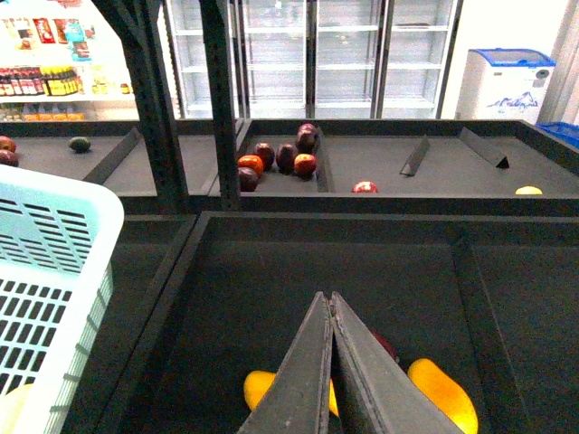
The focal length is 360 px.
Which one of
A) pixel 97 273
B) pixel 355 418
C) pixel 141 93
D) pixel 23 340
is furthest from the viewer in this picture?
pixel 141 93

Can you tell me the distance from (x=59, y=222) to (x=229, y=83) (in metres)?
0.50

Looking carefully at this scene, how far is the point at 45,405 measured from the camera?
232 mm

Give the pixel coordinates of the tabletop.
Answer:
(270, 298)

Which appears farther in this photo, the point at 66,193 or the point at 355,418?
the point at 66,193

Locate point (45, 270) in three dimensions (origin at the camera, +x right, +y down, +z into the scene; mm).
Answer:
(-292, 59, 427)

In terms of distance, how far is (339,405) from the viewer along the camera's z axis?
83 millimetres

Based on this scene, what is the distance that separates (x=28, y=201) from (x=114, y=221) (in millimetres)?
86

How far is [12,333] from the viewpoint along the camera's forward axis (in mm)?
407

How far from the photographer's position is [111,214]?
31.7cm

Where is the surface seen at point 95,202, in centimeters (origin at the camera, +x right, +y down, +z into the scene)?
(-17.1, -1.6, 31.6)

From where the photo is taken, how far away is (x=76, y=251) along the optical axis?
1.246ft

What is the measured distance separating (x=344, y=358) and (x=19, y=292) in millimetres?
490

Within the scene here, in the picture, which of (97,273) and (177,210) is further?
(177,210)

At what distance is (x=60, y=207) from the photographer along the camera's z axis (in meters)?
0.33

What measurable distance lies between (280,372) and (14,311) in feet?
1.52

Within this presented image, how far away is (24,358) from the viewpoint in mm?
400

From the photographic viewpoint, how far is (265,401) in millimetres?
63
